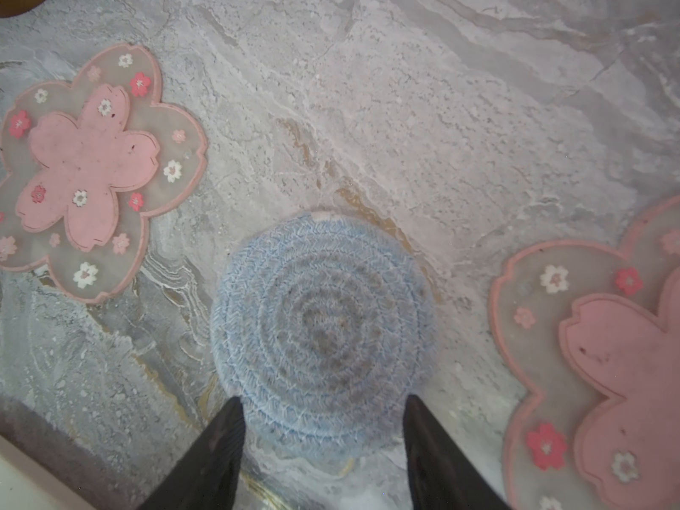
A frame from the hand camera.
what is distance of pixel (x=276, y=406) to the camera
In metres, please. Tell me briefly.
Relative to the camera, pixel (x=276, y=406) sits at a depth of 0.136 m.
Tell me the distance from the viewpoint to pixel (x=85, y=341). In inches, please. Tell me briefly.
The camera sees pixel (x=85, y=341) at a depth of 5.9 in.
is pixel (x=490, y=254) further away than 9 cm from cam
Yes.
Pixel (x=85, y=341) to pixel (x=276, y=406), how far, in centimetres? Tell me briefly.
The distance separating pixel (x=85, y=341) and pixel (x=276, y=406) is roughly 11.5 cm.
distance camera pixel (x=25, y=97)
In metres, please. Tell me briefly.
From the viewpoint of this photo, pixel (x=25, y=97) is 0.181 m away.
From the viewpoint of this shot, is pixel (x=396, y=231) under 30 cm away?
Yes.
